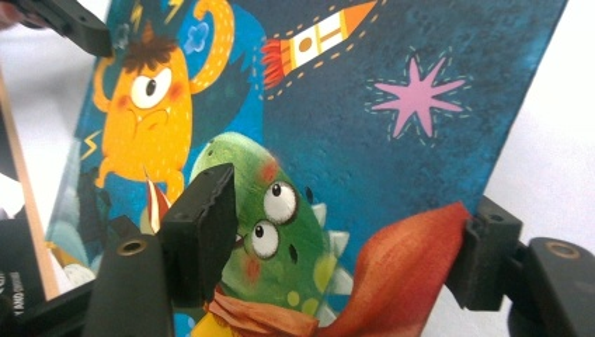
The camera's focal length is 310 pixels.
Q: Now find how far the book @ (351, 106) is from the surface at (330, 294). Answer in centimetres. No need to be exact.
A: About 5 cm apart.
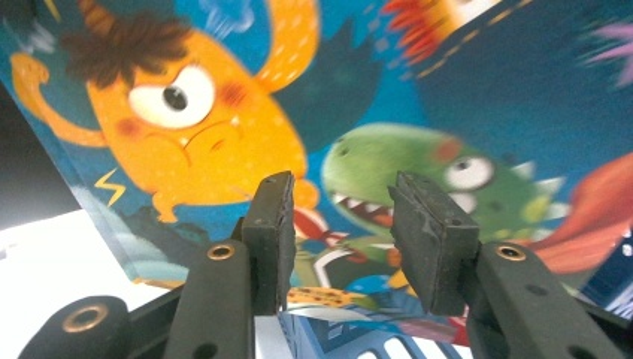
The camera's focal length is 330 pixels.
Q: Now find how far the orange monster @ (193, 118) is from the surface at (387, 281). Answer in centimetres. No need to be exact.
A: About 11 cm apart.
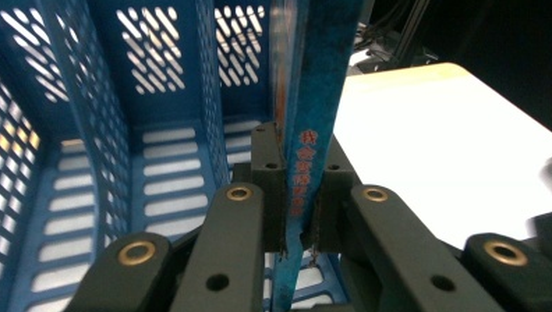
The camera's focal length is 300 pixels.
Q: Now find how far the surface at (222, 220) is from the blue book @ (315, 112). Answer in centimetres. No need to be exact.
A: About 3 cm apart.
